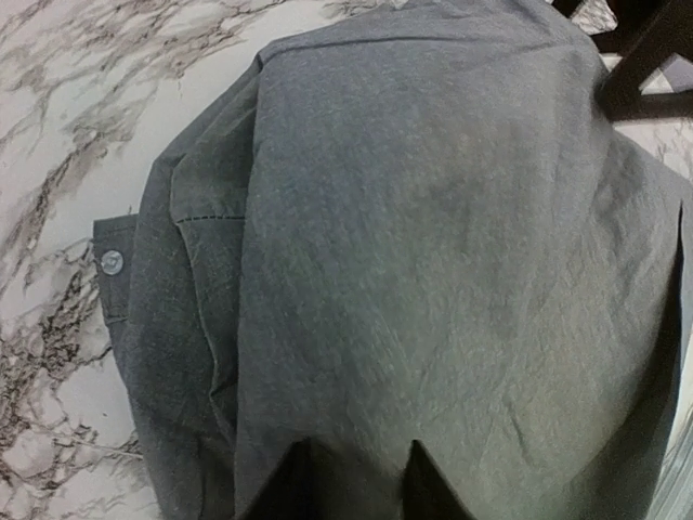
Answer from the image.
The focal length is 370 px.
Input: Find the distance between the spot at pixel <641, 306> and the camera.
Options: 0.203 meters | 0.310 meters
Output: 0.203 meters
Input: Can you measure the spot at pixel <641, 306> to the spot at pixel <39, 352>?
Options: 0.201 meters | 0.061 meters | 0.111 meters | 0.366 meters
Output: 0.366 meters
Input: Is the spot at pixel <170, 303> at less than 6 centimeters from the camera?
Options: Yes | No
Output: No
